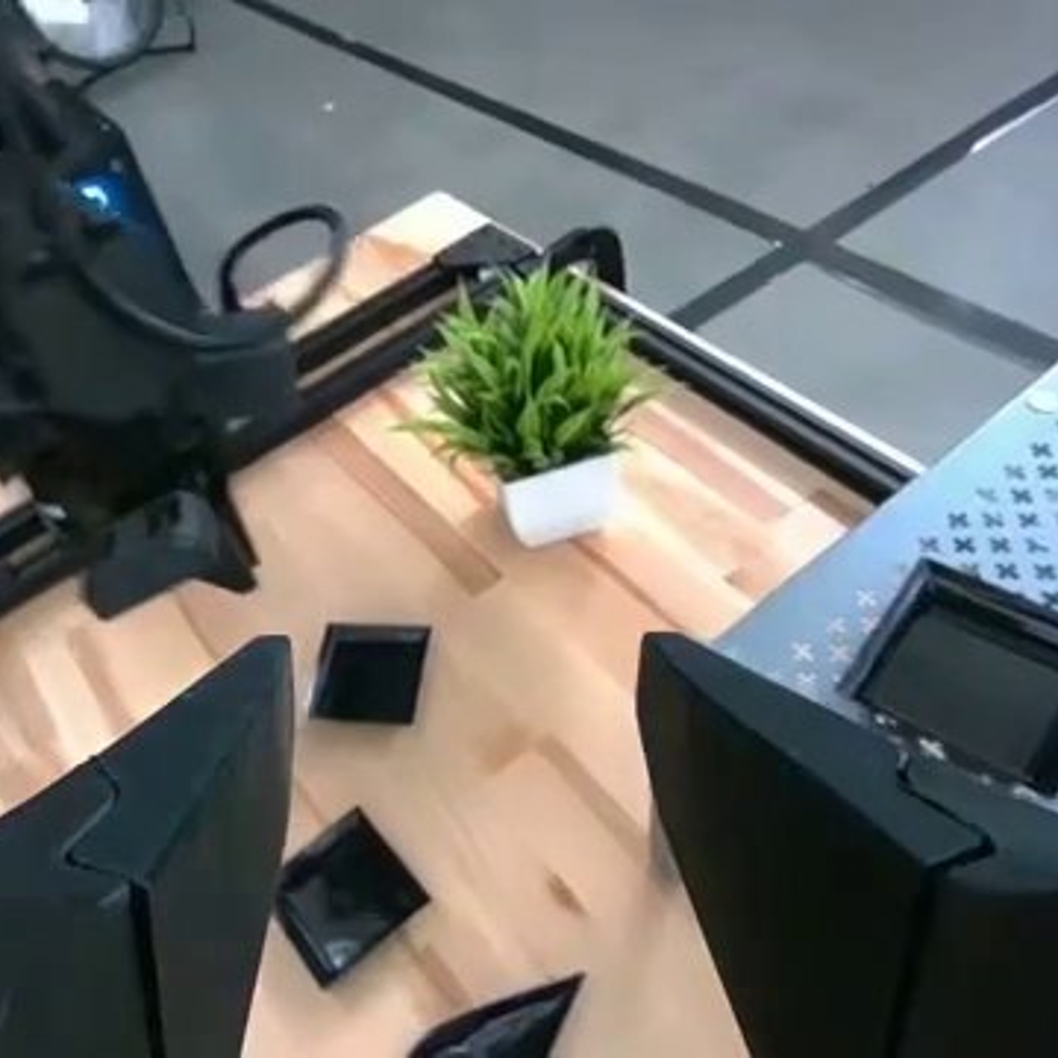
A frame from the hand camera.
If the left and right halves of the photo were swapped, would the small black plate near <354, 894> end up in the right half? yes
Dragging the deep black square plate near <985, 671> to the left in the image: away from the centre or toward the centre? toward the centre
